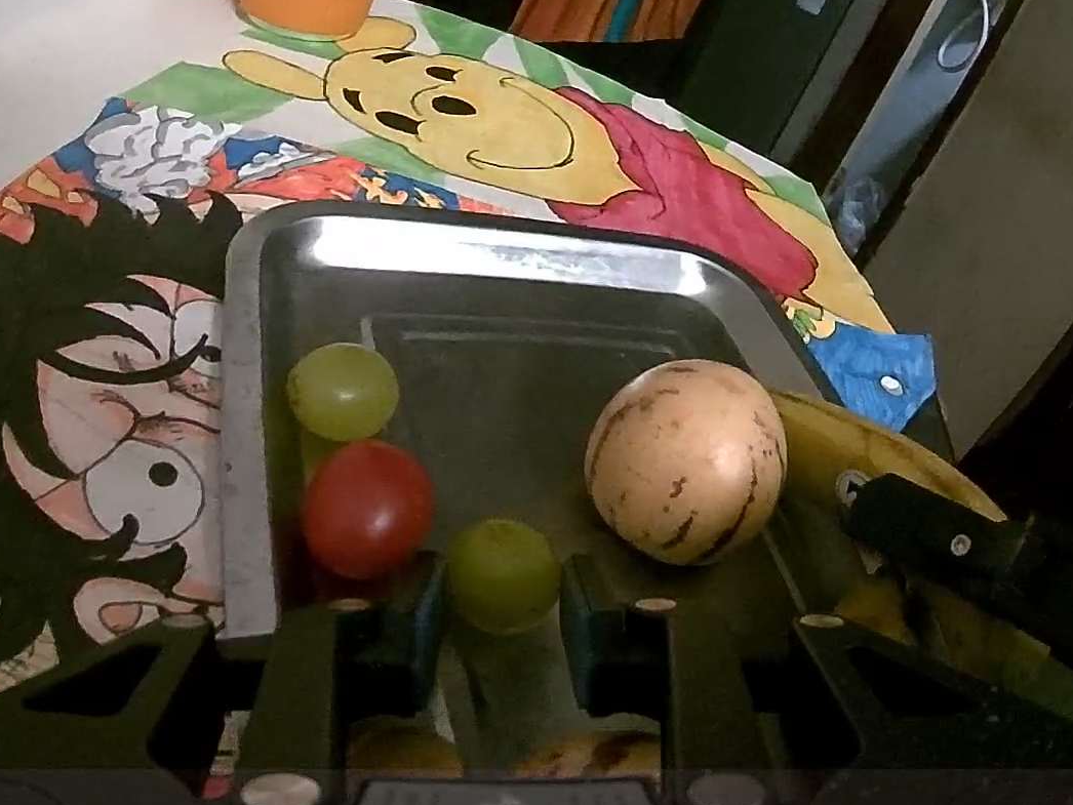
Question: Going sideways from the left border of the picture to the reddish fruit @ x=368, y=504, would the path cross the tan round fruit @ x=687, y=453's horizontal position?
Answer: No.

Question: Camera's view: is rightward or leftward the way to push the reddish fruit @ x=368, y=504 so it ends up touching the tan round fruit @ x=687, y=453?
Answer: Rightward.

